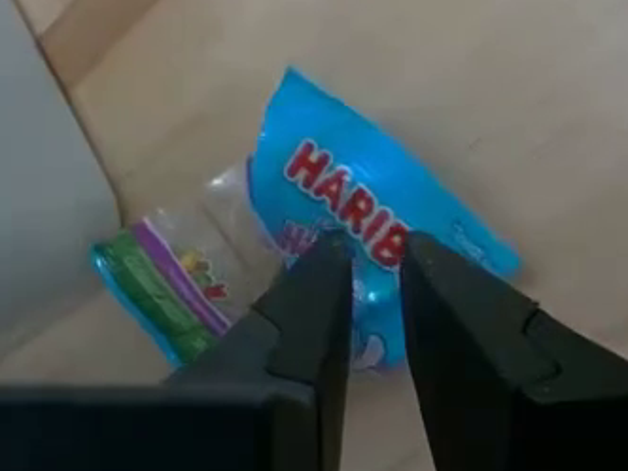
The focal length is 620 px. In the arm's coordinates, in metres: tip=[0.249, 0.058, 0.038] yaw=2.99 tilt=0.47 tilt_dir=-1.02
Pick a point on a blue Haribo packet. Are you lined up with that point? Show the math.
Blue Haribo packet: pixel (369, 190)
Where the gripper would land: (419, 225)
Error right in the picture ≈ -0.010 m
Error up in the picture ≈ 0.010 m
Picture right, in the arm's axes = (cos(yaw), sin(yaw)) = (cos(2.99), sin(2.99)) = (-0.989, 0.151)
Picture up, in the arm's axes = (-sin(yaw), cos(yaw)) = (-0.151, -0.989)
Move = error right × picture right + error up × picture up = -0.010 × (-0.989, 0.151) + 0.010 × (-0.151, -0.989) = (0.008, -0.011) m
Target = tip + move = (0.249, 0.058) + (0.008, -0.011) = (0.257, 0.047) m
Distance to move = √(0.008² + (-0.011)²) = 0.014 m
Lined up (within 0.02 m)? 0.014 < 0.02, so yes
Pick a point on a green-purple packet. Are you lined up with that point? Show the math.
Green-purple packet: pixel (159, 275)
Where the gripper would land: (419, 225)
Error right in the picture ≈ -0.066 m
Error up in the picture ≈ -0.013 m
Picture right, in the arm's axes = (cos(yaw), sin(yaw)) = (cos(2.99), sin(2.99)) = (-0.989, 0.151)
Picture up, in the arm's axes = (-sin(yaw), cos(yaw)) = (-0.151, -0.989)
Move = error right × picture right + error up × picture up = -0.066 × (-0.989, 0.151) + (-0.013) × (-0.151, -0.989) = (0.067, 0.003) m
Target = tip + move = (0.249, 0.058) + (0.067, 0.003) = (0.316, 0.061) m
Distance to move = √(0.067² + 0.003²) = 0.067 m
Lined up (within 0.02 m)? 0.067 ≥ 0.02, so no
